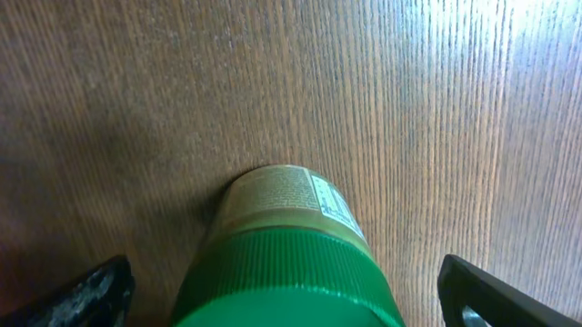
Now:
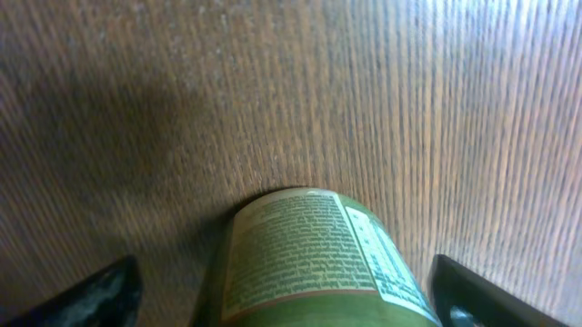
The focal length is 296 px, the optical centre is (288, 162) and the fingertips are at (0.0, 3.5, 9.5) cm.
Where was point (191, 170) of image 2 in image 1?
[201, 151]
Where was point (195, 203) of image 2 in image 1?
[203, 176]
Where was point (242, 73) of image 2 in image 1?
[241, 80]
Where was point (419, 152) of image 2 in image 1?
[368, 141]
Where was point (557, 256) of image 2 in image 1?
[481, 228]
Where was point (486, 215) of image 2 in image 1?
[422, 193]
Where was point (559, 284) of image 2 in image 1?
[485, 253]
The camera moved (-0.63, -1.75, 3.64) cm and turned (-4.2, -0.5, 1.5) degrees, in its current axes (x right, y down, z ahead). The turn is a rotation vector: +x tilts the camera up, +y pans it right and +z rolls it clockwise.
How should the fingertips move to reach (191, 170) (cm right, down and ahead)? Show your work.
Same point in image 1: (201, 151)
Lens distortion: small
Without the rotation = (201, 151) rotated by (4.2, 0.5, -1.5) degrees = (203, 131)
Parallax in y = 131 - 170 = -39 px
Pixels from centre = 131 - 162 = -31 px
Depth = (focal length * move down - pixels from centre * move ahead) / parallax = (296 * (-1.75) - (-31) * 3.64) / (-39) = (-518 - (-112.84)) / (-39) = -405.16 / (-39) = 10.4 cm
Right of the camera = (x - centre x) * depth / focal length = (191 - 288) * 10.4 / 296 = -3.4 cm
Down from the camera = (y - centre y) * depth / focal length = (170 - 162) * 10.4 / 296 = 0.3 cm
Offset = (right, down, depth) - fingertips = (-3.4, 0.3, 10.4) - (0.0, 3.5, 9.5) = (-3.4, -3.2, 0.9) cm
Between the fingers? no
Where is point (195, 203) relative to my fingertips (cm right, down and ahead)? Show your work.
Same point in image 1: (203, 176)
Lens distortion: small
Without the rotation = (203, 176) rotated by (4.2, 0.5, -1.5) degrees = (206, 156)
Parallax in y = 156 - 203 = -47 px
Pixels from centre = 156 - 162 = -6 px
Depth = (focal length * move down - pixels from centre * move ahead) / parallax = (296 * (-1.75) - (-6) * 3.64) / (-47) = (-518 - (-21.84)) / (-47) = -496.16 / (-47) = 10.6 cm
Right of the camera = (x - centre x) * depth / focal length = (195 - 288) * 10.6 / 296 = -3.3 cm
Down from the camera = (y - centre y) * depth / focal length = (203 - 162) * 10.6 / 296 = 1.5 cm
Offset = (right, down, depth) - fingertips = (-3.3, 1.5, 10.6) - (0.0, 3.5, 9.5) = (-3.3, -2.0, 1.1) cm
Between the fingers? no
